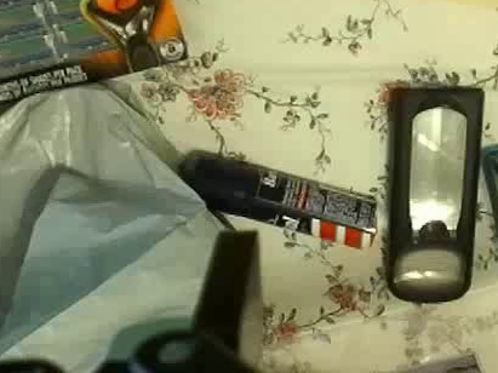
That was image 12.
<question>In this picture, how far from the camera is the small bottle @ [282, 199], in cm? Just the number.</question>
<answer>59.1</answer>
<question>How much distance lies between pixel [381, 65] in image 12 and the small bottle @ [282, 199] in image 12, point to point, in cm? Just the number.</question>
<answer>11.0</answer>
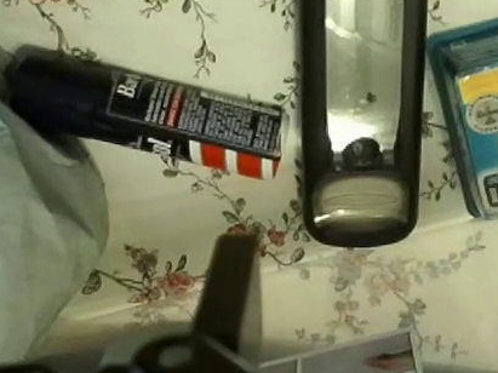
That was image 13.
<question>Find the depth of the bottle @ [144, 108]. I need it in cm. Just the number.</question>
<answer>42.1</answer>
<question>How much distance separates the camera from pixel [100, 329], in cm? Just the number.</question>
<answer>49.8</answer>
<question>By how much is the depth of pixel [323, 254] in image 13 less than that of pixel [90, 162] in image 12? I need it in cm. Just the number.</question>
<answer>8.7</answer>
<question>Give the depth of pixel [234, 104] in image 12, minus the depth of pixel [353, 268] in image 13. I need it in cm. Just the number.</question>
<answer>10.1</answer>
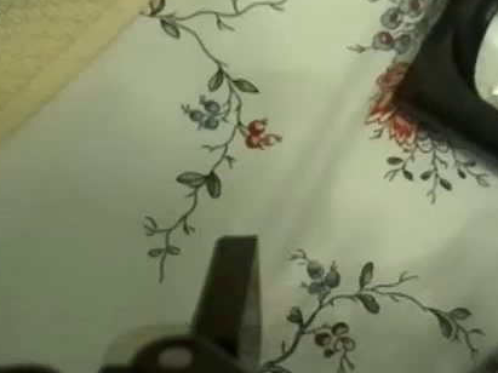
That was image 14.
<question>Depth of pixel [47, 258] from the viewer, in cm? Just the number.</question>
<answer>23.9</answer>
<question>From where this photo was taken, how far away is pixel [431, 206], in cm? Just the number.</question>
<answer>24.5</answer>
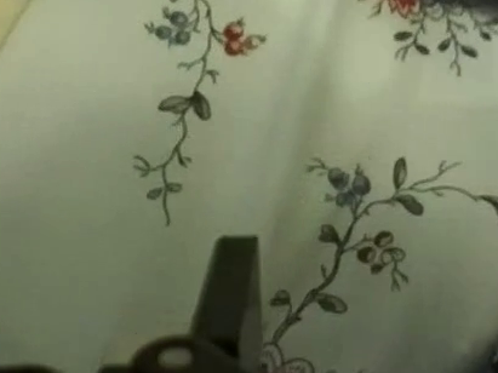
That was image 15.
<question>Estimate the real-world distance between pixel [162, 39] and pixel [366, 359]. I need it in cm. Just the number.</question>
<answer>9.3</answer>
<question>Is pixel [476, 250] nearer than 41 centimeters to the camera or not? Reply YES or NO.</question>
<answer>YES</answer>
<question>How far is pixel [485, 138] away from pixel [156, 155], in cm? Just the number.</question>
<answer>7.9</answer>
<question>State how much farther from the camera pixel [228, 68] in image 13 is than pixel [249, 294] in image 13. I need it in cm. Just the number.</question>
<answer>29.5</answer>
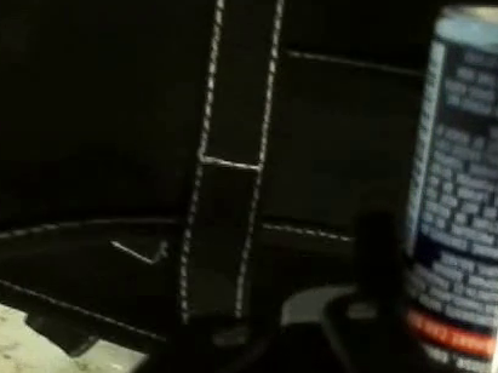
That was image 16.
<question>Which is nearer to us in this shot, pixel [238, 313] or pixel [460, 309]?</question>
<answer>pixel [460, 309]</answer>
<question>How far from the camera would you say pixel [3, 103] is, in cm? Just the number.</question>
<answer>35.5</answer>
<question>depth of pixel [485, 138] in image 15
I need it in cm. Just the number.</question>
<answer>21.1</answer>
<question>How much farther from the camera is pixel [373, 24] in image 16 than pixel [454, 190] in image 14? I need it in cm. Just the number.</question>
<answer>9.5</answer>
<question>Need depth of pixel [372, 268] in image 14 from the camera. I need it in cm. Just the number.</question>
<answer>24.7</answer>
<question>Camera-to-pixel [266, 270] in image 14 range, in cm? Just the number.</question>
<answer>24.3</answer>
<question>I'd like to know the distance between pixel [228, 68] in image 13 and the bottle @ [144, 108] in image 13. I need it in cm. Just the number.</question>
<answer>4.5</answer>
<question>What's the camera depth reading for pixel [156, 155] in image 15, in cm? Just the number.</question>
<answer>21.1</answer>
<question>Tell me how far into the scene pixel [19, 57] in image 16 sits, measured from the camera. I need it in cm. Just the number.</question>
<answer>35.4</answer>
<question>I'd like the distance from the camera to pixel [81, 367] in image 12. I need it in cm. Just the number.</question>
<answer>46.1</answer>
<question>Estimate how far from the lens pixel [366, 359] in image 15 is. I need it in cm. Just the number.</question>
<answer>22.3</answer>
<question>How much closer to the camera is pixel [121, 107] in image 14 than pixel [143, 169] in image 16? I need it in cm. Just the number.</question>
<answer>14.3</answer>
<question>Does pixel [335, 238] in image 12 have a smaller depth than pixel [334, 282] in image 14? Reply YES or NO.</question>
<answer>NO</answer>
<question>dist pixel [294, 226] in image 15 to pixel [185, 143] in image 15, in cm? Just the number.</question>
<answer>3.3</answer>
